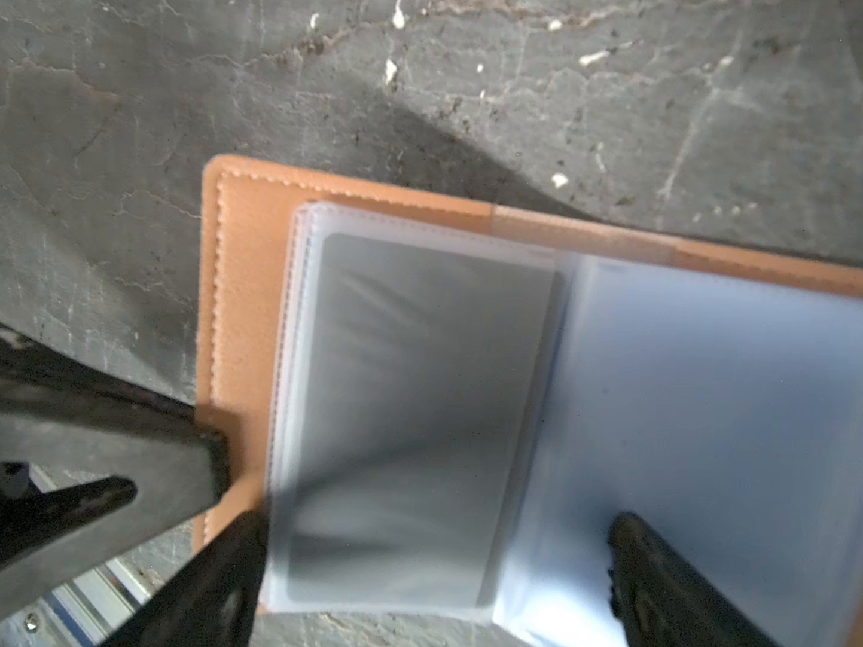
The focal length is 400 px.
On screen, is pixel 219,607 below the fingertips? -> Yes.
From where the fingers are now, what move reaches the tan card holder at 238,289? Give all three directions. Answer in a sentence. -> In gripper coordinates, the offset from the fingertips to the tan card holder at 238,289 is 4.1 cm left, 5.2 cm up and 1.4 cm forward.
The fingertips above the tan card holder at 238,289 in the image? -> No.
